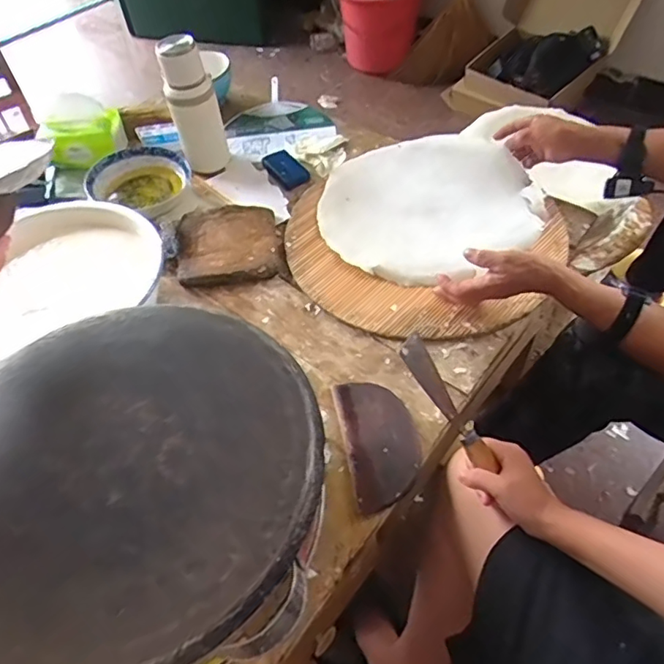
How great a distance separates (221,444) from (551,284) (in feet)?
1.456

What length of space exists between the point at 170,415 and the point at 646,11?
1759mm

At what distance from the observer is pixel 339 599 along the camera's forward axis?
63.8cm

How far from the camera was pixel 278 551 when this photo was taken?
17.89 inches

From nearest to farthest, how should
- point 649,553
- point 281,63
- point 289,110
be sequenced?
point 649,553
point 289,110
point 281,63

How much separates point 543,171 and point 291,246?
1.588 feet

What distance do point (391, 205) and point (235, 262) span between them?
0.908 feet

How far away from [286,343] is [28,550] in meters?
0.402

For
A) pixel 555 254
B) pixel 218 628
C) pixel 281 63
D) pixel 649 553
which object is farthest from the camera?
pixel 281 63

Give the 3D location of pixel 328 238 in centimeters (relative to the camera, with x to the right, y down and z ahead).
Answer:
(-0.5, -14.8, 89.8)

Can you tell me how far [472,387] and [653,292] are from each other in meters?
0.967

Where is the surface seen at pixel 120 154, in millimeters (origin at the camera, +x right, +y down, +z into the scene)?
(-368, -308, 988)

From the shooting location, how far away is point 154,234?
782 mm

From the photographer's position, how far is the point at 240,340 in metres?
0.580

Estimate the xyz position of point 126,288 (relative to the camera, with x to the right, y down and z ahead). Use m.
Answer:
(-0.261, -0.055, 0.721)

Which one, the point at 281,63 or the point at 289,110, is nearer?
the point at 289,110

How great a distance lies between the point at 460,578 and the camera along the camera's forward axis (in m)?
0.644

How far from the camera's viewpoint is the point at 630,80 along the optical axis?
2146mm

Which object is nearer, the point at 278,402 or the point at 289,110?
the point at 278,402

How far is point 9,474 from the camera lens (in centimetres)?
48.4

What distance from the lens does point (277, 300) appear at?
82.1 centimetres

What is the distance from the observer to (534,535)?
541 millimetres

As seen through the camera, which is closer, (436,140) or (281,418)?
(281,418)
